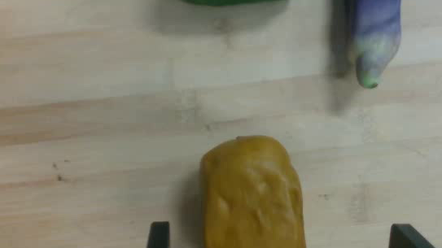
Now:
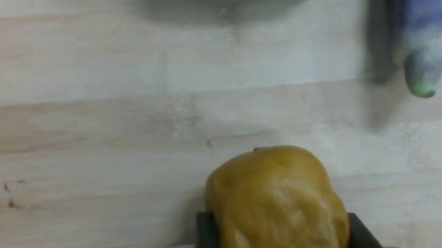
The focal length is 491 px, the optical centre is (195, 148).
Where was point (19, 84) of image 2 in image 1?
[60, 86]
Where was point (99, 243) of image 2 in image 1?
[127, 205]
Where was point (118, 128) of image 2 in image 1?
[137, 118]
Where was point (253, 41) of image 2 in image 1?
[240, 47]
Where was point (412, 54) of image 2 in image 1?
[360, 56]
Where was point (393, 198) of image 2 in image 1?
[350, 166]
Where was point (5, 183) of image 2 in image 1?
[54, 162]
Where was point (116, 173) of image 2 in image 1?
[138, 153]
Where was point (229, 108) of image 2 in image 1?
[222, 100]
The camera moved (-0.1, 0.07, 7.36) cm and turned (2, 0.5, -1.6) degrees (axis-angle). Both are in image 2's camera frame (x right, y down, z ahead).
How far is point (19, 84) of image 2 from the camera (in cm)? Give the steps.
In image 1: (60, 86)
Lens distortion: small
Corrected for the turn = (60, 86) rotated by (-2, -0.5, 1.6) degrees = (57, 99)
Parallax in x = 57 - 19 = 38 px
Pixels from centre = 57 - 195 = -138 px
Depth = (focal length × move right - pixels from centre × move ahead) / parallax = (491 × (-0.1) - (-138) × 7.36) / 38 = (-49.1 - (-1015.68)) / 38 = 966.58 / 38 = 25.4 cm
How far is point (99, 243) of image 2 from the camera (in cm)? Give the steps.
In image 1: (127, 205)
Lens distortion: small
Corrected for the turn = (127, 205) rotated by (-2, -0.5, 1.6) degrees = (120, 221)
Parallax in y = 221 - 243 = -22 px
Pixels from centre = 221 - 148 = 73 px
Depth = (focal length × move down - pixels from centre × move ahead) / parallax = (491 × 0.07 - 73 × 7.36) / (-22) = (34.37 - 537.28) / (-22) = -502.91 / (-22) = 22.9 cm
